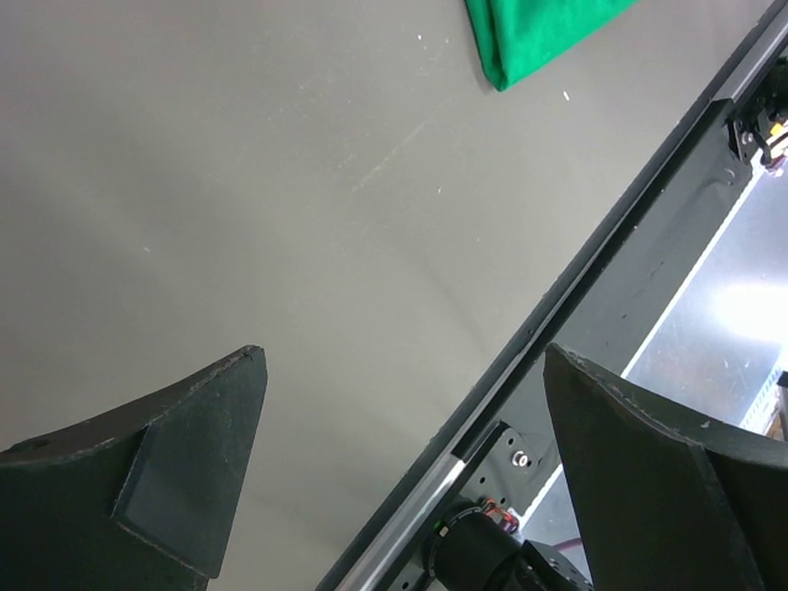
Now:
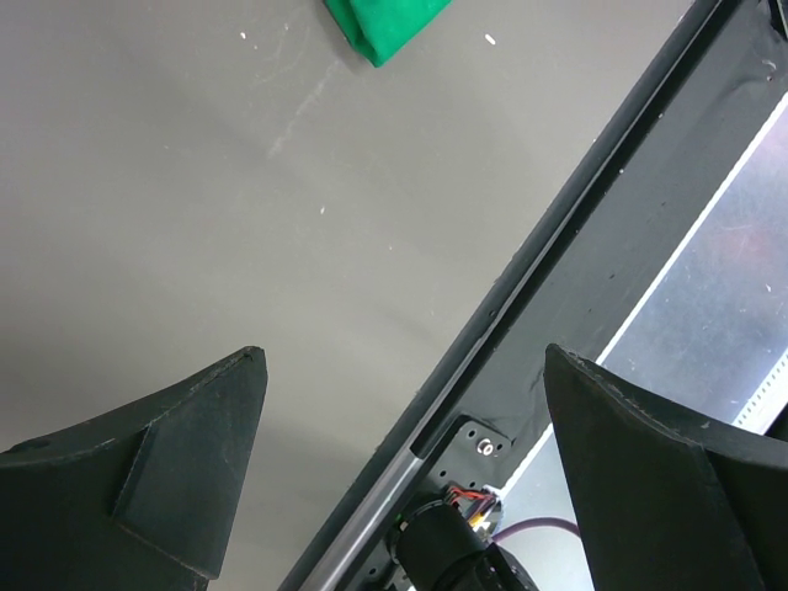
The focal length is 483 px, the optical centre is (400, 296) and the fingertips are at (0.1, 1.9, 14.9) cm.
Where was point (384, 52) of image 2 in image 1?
[511, 77]
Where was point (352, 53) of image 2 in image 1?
[482, 75]
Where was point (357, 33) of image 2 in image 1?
[494, 56]
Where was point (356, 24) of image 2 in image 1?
[496, 46]
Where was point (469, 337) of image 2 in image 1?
[510, 352]
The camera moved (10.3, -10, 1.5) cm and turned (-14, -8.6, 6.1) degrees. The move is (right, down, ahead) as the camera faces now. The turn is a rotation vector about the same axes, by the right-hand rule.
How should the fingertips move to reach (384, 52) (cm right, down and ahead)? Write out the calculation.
Match in image 1: (511, 77)
Lens distortion: small
With the camera's turn undone = (511, 77) rotated by (14, 8.6, -6.1) degrees = (580, -121)
Disparity in x = 580 − 384 = 196 px
Pixels from centre = 580 − 400 = 180 px
Depth = (focal length × move right − pixels from centre × move ahead) / disparity = (483 × 10.3 − 180 × 1.5) / 196 = (4974.9 − 270) / 196 = 4704.9 / 196 = 24.0 cm
Right of the camera = (x − centre x) × depth / focal length = (384 − 400) × 24.0 / 483 = -0.8 cm
Down from the camera = (y − centre y) × depth / focal length = (52 − 296) × 24.0 / 483 = -12.1 cm
Offset = (right, down, depth) − fingertips = (-0.8, -12.1, 24.0) − (0.1, 1.9, 14.9) = (-0.9, -14.0, 9.1) cm
If I closed now, would that point be between the fingertips? no
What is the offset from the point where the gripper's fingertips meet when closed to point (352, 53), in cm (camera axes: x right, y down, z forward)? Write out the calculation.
Match in image 1: (482, 75)
Lens distortion: small
With the camera's turn undone = (482, 75) rotated by (14, 8.6, -6.1) degrees = (544, -116)
Disparity in x = 544 − 352 = 192 px
Pixels from centre = 544 − 400 = 144 px
Depth = (focal length × move right − pixels from centre × move ahead) / disparity = (483 × 10.3 − 144 × 1.5) / 192 = (4974.9 − 216) / 192 = 4758.9 / 192 = 24.8 cm
Right of the camera = (x − centre x) × depth / focal length = (352 − 400) × 24.8 / 483 = -2.5 cm
Down from the camera = (y − centre y) × depth / focal length = (53 − 296) × 24.8 / 483 = -12.5 cm
Offset = (right, down, depth) − fingertips = (-2.5, -12.5, 24.8) − (0.1, 1.9, 14.9) = (-2.6, -14.4, 9.9) cm
If I closed now, would that point be between the fingertips? no
